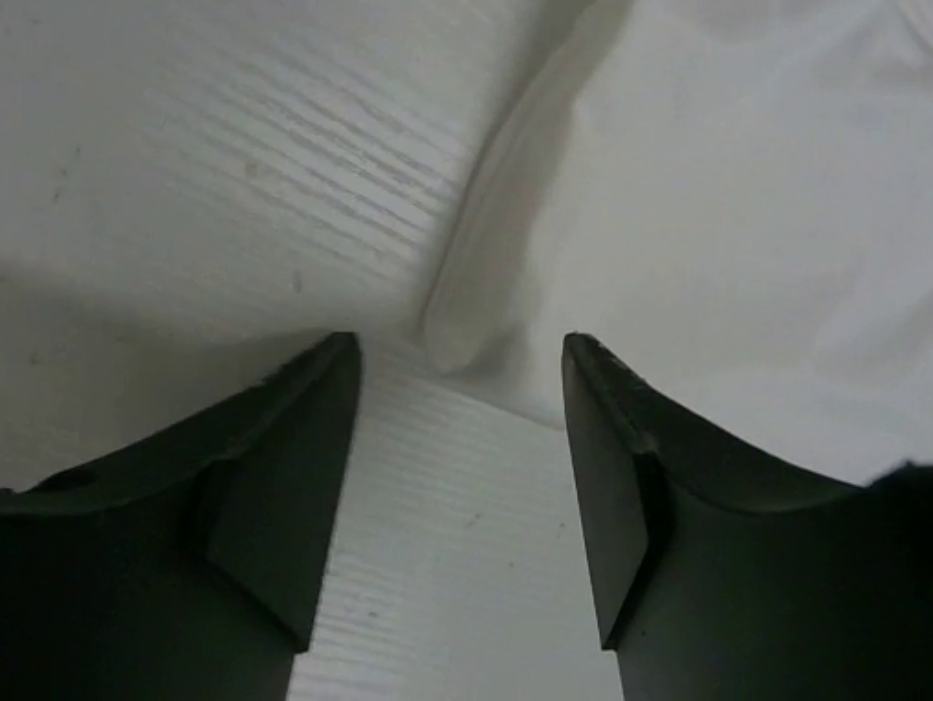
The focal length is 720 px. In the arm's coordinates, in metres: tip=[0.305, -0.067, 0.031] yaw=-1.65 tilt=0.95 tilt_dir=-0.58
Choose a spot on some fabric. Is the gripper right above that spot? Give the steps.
Fabric: at (798, 195)
Going straight down, the gripper lands at: (418, 339)
Gap right in the picture ≈ 0.137 m
Gap up in the picture ≈ 0.033 m
Picture right, in the arm's axes = (cos(yaw), sin(yaw)) = (cos(-1.65), sin(-1.65)) = (-0.079, -0.997)
Picture up, in the arm's axes = (-sin(yaw), cos(yaw)) = (0.997, -0.079)
Move = gap right * picture right + gap up * picture up = 0.137 * (-0.079, -0.997) + 0.033 * (0.997, -0.079) = (0.022, -0.139) m
Target = tip + move = (0.305, -0.067) + (0.022, -0.139) = (0.327, -0.206) m
Length of the move = sqrt(0.022^2 + (-0.139)^2) = 0.141 m
Lined up (within 0.02 m)? 0.141 >= 0.02, so no
